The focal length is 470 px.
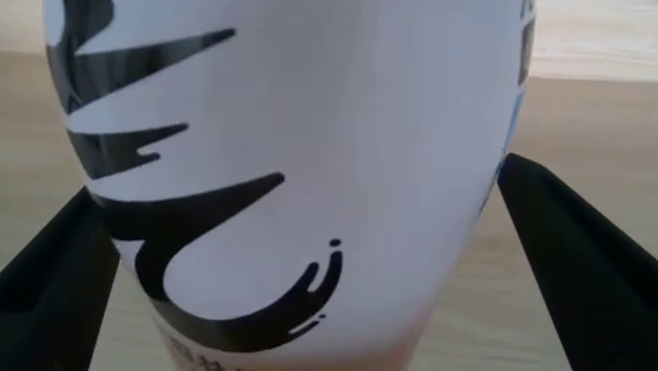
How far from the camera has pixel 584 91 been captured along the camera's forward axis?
39.1cm

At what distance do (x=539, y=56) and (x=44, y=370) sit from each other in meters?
0.410

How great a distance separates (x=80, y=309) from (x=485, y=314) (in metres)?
0.180

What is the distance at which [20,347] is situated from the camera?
0.209 ft

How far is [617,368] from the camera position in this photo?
84 mm

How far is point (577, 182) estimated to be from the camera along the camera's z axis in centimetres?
29.7

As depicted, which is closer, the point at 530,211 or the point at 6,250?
the point at 530,211

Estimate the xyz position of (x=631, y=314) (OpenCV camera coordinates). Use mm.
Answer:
(49, 21, 81)

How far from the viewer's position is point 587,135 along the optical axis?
33.9cm

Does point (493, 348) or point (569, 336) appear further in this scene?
point (493, 348)

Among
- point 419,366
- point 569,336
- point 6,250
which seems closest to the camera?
point 569,336

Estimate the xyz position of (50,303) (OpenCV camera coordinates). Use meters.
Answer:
(-0.046, 0.019, 0.072)

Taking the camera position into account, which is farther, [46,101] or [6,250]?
[46,101]

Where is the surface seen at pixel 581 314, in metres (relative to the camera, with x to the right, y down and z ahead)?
(0.048, 0.025, 0.094)

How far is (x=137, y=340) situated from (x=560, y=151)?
11.12 inches

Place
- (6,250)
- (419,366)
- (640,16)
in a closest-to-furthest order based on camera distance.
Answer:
(419,366) < (6,250) < (640,16)

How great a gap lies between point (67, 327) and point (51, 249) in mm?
15

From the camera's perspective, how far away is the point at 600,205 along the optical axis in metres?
0.280

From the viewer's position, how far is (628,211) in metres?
0.277

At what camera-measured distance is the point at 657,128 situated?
348 millimetres

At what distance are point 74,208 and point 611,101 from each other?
0.399m

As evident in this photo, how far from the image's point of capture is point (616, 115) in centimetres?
36.1

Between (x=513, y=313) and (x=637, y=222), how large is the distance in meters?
0.107
